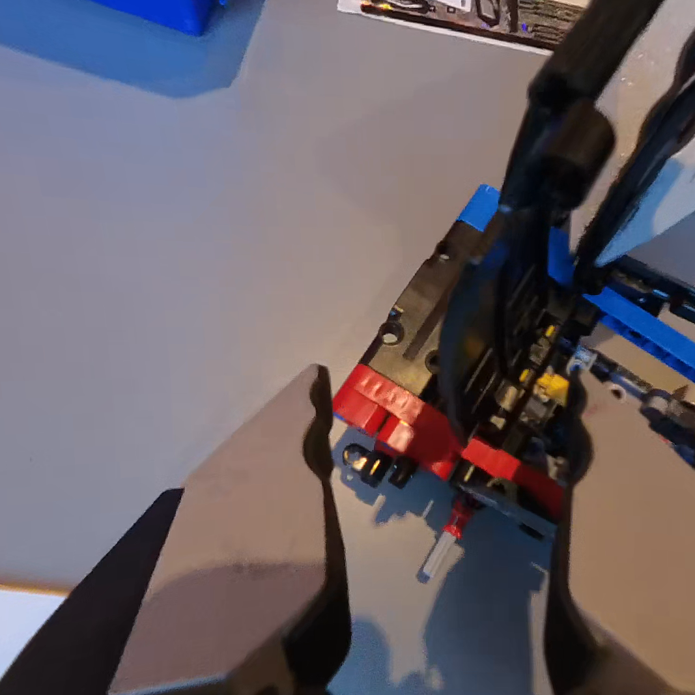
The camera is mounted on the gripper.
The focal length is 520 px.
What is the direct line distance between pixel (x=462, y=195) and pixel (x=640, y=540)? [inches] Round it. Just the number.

7

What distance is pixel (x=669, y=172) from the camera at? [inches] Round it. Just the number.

5

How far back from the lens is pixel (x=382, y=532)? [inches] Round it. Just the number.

7

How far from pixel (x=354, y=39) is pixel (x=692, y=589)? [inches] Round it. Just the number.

10

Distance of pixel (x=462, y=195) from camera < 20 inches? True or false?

true

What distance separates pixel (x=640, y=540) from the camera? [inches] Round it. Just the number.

3

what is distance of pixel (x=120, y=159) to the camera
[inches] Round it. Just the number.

9

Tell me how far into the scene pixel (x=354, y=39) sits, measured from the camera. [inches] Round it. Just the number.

10

